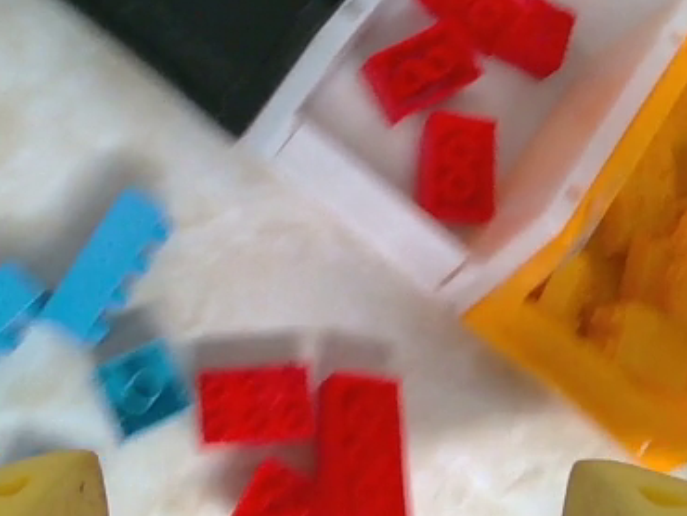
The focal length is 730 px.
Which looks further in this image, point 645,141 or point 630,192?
point 630,192

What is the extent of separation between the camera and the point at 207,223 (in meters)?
0.33

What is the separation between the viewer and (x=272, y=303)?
1.091ft

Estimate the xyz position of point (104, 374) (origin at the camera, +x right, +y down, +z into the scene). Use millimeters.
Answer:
(-95, 46, 293)

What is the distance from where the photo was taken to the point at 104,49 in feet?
1.07

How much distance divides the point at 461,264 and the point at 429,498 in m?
0.11

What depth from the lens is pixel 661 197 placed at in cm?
35.8

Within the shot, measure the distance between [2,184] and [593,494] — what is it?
0.29 metres

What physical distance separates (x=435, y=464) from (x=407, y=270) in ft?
0.31

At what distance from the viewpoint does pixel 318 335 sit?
336 millimetres

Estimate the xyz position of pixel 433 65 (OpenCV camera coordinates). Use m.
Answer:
(0.043, -0.091, 0.343)

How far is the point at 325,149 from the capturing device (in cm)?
30.3

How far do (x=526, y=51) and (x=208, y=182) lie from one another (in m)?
0.17

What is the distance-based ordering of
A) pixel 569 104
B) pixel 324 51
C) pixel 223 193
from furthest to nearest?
pixel 569 104 > pixel 223 193 > pixel 324 51

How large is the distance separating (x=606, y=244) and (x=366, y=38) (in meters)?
0.15

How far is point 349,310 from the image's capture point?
0.34 meters

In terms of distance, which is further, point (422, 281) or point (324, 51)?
point (422, 281)

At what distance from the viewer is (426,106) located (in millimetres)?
345

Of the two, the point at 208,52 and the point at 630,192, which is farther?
the point at 630,192

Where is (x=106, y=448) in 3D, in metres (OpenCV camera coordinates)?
(-0.099, 0.080, 0.308)

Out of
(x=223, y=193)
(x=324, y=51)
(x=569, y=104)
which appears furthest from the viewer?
(x=569, y=104)

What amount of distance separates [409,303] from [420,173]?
0.06m

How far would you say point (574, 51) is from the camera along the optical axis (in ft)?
1.23
